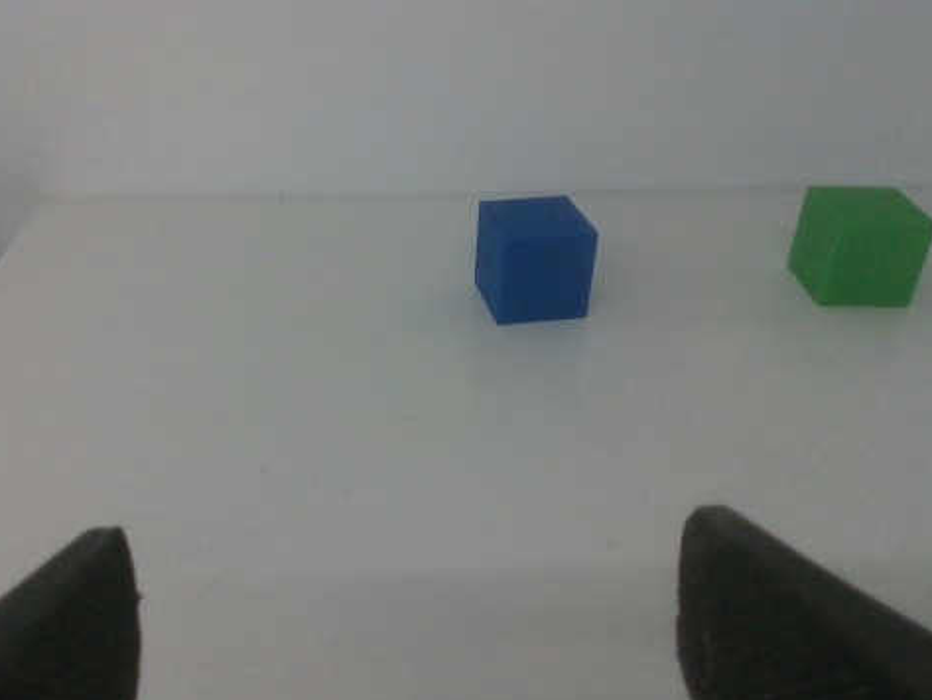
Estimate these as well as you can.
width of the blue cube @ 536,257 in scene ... 6.4 centimeters.
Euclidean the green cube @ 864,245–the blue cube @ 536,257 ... 17.6 centimeters.
